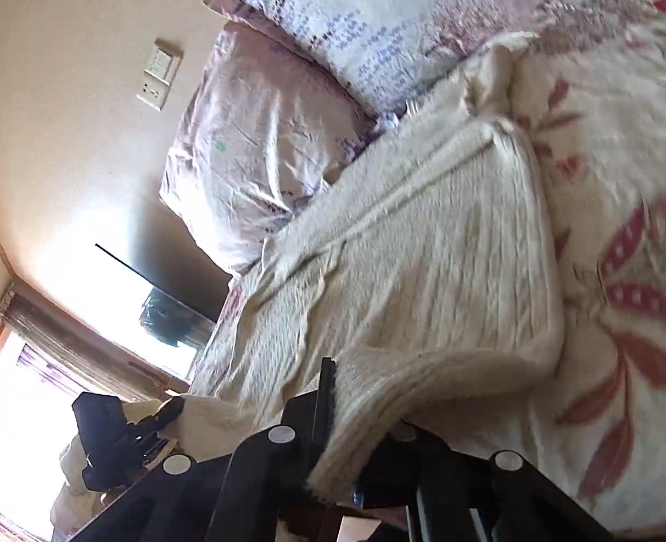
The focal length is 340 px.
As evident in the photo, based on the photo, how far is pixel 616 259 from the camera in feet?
0.34

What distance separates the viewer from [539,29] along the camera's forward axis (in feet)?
0.80

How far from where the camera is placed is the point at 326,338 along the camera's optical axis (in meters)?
0.27

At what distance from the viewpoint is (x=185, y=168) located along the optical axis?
2.114ft

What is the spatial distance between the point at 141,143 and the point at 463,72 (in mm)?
812

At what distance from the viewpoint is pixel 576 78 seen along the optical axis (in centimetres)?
16.6

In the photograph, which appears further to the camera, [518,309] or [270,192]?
[270,192]

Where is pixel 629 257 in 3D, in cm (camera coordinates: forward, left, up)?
(9.8, -12.0, 0.7)

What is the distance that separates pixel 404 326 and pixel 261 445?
5.39 inches

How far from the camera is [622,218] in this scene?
0.11m

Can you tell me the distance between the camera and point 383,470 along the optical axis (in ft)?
0.22

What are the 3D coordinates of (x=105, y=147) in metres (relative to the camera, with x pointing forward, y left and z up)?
(0.788, 0.673, 0.371)

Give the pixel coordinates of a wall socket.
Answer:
[158, 73]

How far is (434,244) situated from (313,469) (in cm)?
17.8

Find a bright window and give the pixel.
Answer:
(13, 398)

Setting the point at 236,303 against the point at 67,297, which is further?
the point at 67,297

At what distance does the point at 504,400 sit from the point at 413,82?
17.22 inches

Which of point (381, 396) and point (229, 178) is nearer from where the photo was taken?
point (381, 396)

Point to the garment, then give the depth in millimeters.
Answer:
[425,254], 220 millimeters

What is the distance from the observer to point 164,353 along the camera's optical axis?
7.246ft
